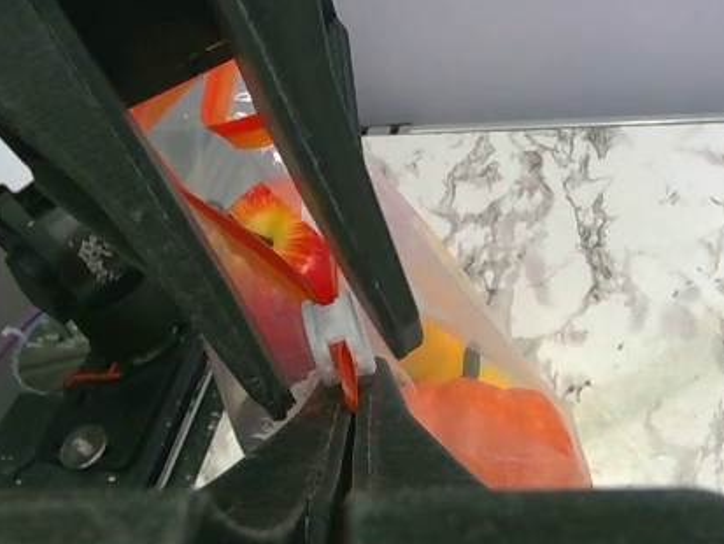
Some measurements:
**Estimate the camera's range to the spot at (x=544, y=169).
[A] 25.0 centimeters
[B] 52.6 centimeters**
[B] 52.6 centimeters

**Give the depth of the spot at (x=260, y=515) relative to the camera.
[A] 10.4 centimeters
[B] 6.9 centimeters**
[B] 6.9 centimeters

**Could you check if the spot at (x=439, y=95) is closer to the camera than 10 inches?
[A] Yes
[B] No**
[B] No

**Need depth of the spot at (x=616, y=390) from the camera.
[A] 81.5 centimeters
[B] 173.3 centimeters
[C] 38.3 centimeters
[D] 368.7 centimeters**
[C] 38.3 centimeters

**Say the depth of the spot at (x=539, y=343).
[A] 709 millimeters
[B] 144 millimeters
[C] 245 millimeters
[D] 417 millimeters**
[D] 417 millimeters

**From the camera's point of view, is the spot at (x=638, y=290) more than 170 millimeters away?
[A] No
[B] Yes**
[B] Yes

